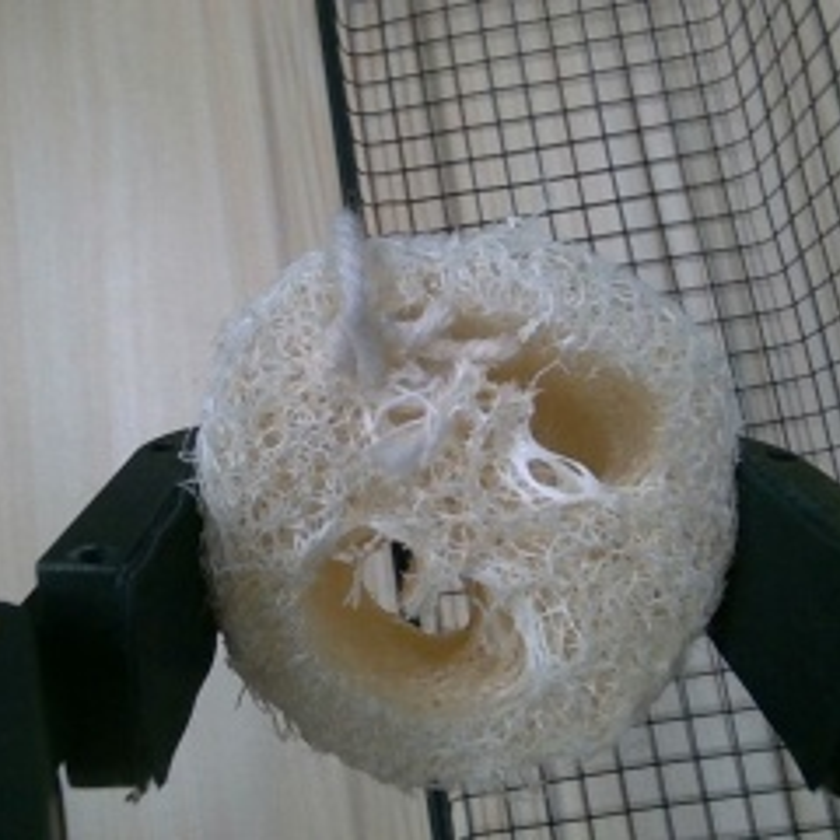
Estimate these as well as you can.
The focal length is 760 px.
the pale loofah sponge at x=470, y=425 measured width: 0.056 m
